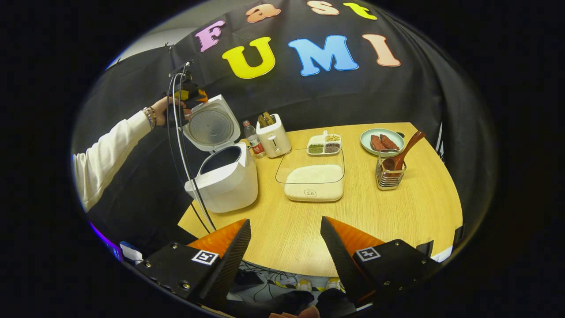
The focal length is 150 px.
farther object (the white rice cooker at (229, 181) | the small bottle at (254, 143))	The small bottle
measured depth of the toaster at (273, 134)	57.3 cm
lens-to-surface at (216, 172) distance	38.3 cm
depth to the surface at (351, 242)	8.5 cm
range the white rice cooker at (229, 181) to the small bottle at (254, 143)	30.9 cm
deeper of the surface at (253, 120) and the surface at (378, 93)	The surface at (253, 120)
